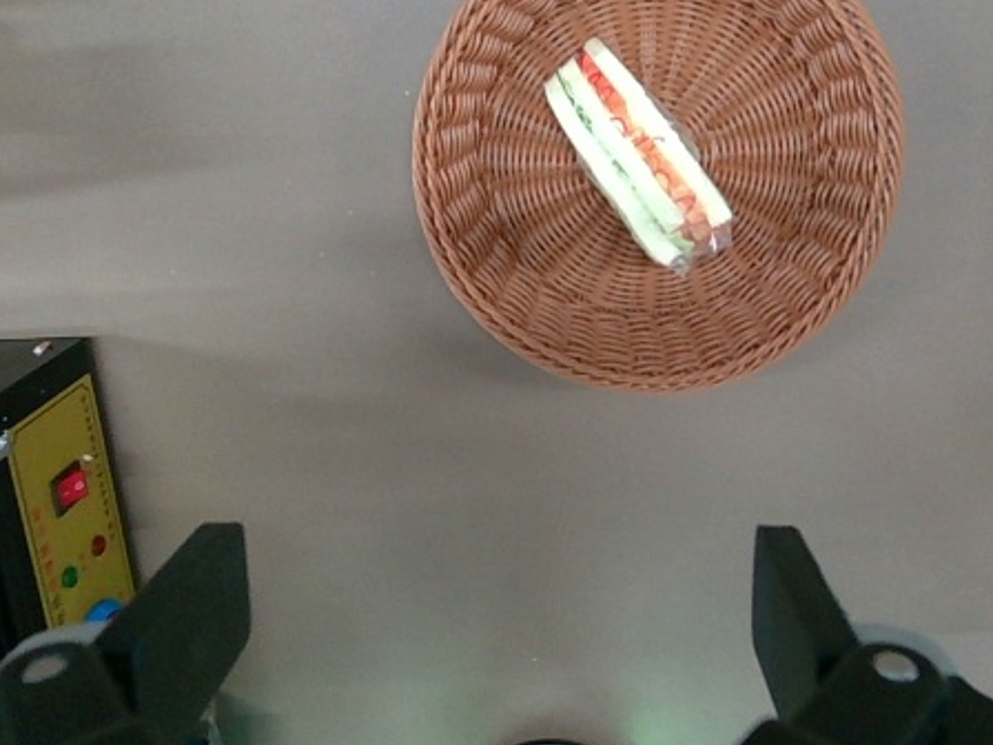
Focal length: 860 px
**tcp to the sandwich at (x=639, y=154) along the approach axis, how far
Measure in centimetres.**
32.8 centimetres.

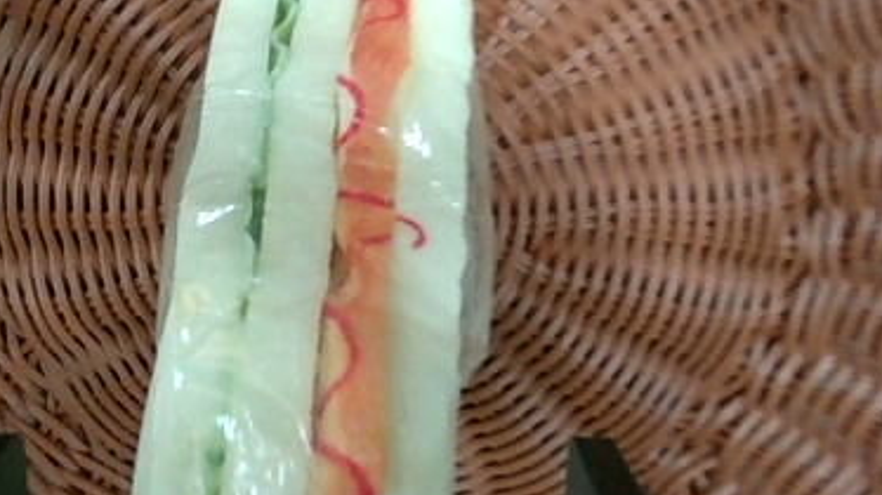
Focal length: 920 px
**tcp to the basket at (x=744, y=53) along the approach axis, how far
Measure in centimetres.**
7.1 centimetres.

